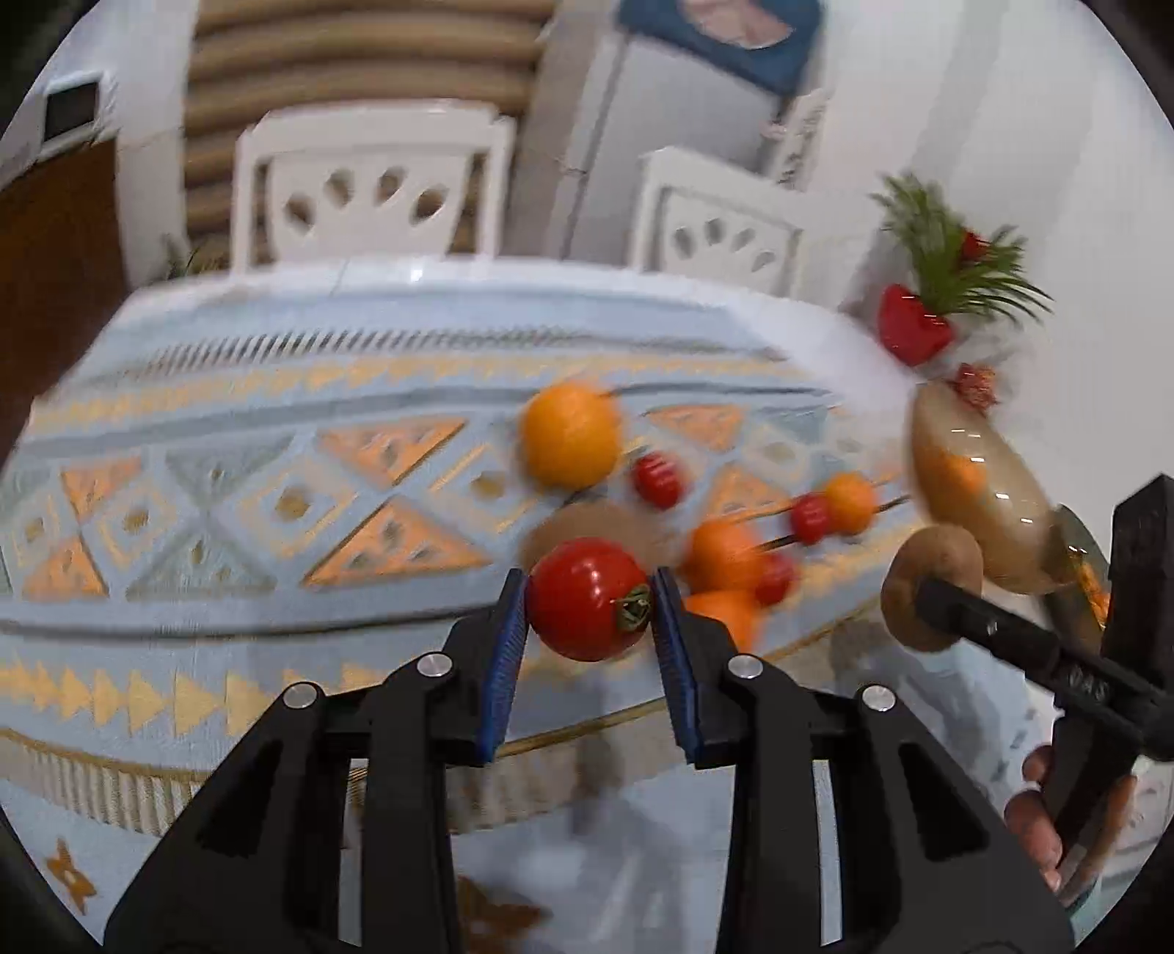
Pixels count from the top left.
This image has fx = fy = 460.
<question>ok so the cherry tomato at (588, 601) and the orange at (569, 422), which one is further away from the camera in this shot
Tell me briefly.</question>
<answer>The more distant is the orange.</answer>
<question>For a two-finger grasp, how wide is the orange at (569, 422) (metres)? Tell me briefly.</question>
<answer>0.049 m, roughly.</answer>
<question>I'm curious how wide the cherry tomato at (588, 601) is. (Unit: metres) Tell me briefly.</question>
<answer>I'd put it at 0.032 m.</answer>
<question>What depth does the camera see the kiwi at (943, 551) at (metres)? Tell me briefly.</question>
<answer>I'd estimate 0.148 m.</answer>
